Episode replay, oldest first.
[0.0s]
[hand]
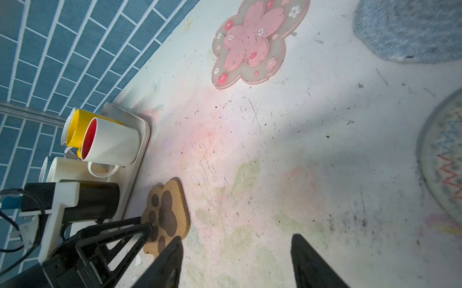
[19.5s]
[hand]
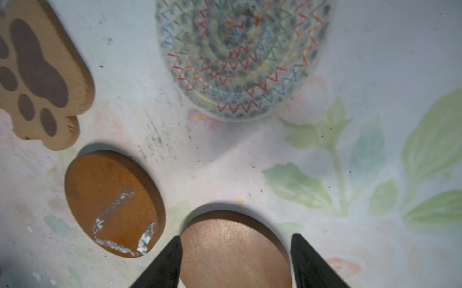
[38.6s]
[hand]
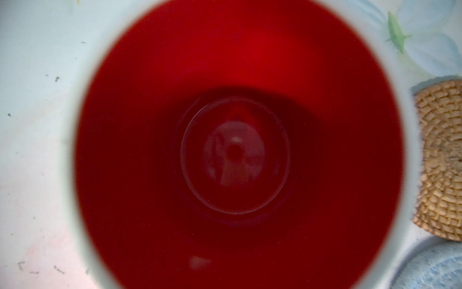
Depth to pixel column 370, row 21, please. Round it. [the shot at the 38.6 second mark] It's about 13 centimetres away.
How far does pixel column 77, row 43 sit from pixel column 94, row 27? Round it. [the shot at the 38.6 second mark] I'd say 2 centimetres.
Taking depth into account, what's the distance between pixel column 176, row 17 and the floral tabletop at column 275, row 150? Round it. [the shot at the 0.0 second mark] Roughly 44 centimetres in a straight line.
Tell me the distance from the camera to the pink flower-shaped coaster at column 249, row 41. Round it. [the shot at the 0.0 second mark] 24 centimetres or so.
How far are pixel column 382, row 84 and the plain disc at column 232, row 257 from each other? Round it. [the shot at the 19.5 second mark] Close to 16 centimetres.
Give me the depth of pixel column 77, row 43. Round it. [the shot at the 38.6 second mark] Somewhere near 13 centimetres.
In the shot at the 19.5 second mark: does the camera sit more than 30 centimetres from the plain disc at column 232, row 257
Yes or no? No
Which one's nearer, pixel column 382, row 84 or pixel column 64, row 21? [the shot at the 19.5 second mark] Pixel column 382, row 84 sits closer.
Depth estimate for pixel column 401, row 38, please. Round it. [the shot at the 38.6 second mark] Somewhere near 13 centimetres.
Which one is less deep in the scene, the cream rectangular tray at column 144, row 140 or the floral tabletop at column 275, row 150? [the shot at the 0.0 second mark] The floral tabletop sits closer.
